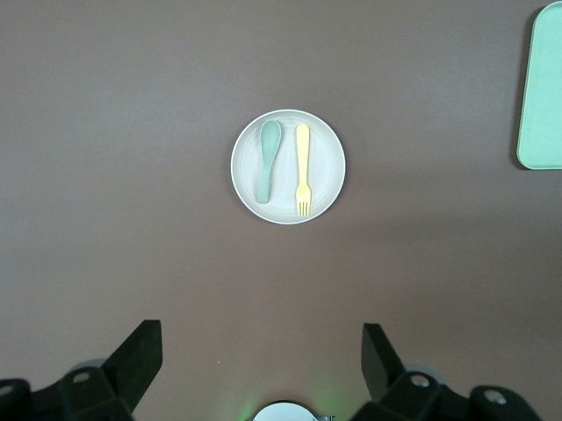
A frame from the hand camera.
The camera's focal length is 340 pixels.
Report the depth value at pixel (61, 291).
a: 17.3 inches
b: 26.4 inches
b
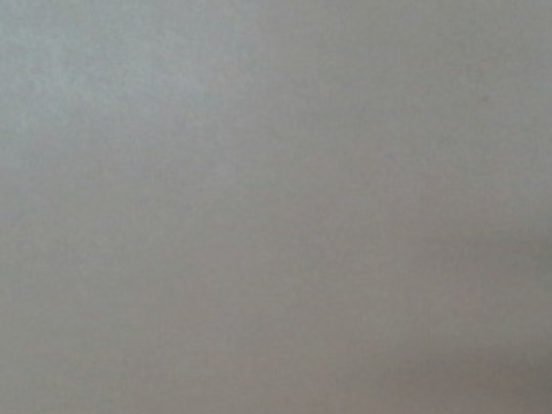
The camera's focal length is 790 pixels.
Report the depth value at pixel (49, 314).
a: 41.0 inches
b: 23.9 inches
c: 13.9 inches
d: 8.1 inches
b
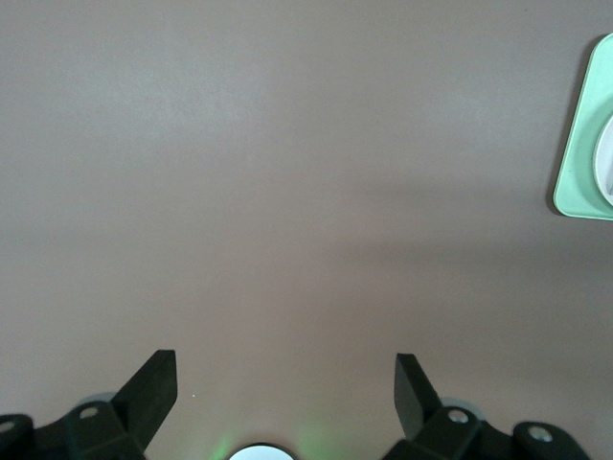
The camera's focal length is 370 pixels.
Report the depth value at pixel (2, 209).
a: 22.5 inches
b: 5.3 inches
c: 13.9 inches
d: 8.6 inches
a
